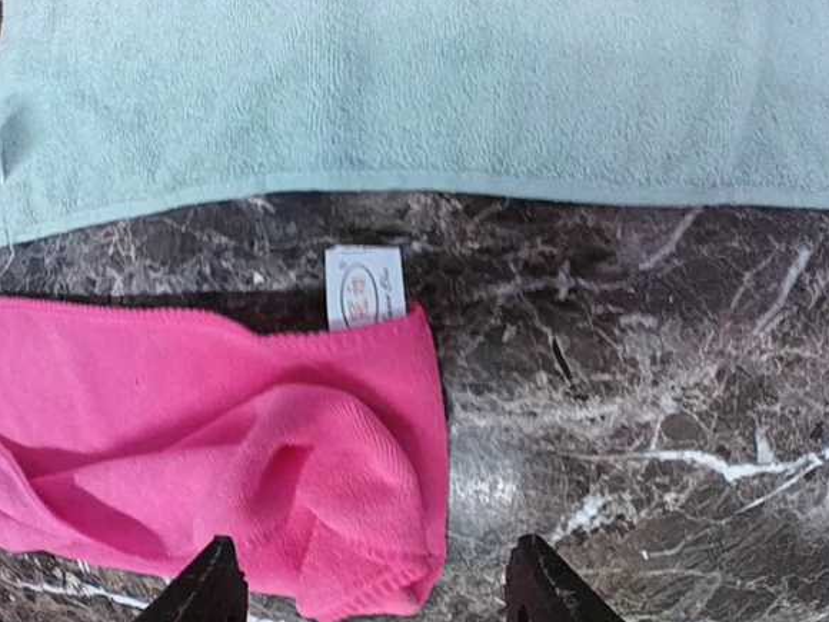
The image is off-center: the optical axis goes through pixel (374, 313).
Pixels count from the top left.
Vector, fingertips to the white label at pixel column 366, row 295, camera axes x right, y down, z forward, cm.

[-0.3, -5.8, 6.3]

